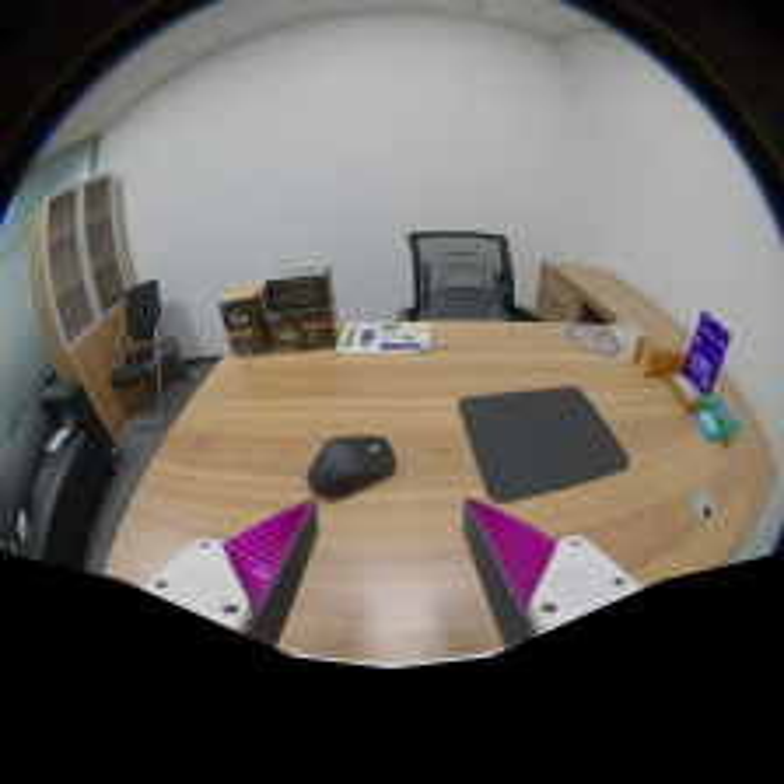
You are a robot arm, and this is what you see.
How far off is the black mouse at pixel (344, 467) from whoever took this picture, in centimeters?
Approx. 35.7 cm.
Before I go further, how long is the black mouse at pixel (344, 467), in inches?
Approx. 4.4 in.
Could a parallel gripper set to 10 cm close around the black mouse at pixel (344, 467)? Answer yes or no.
Yes.
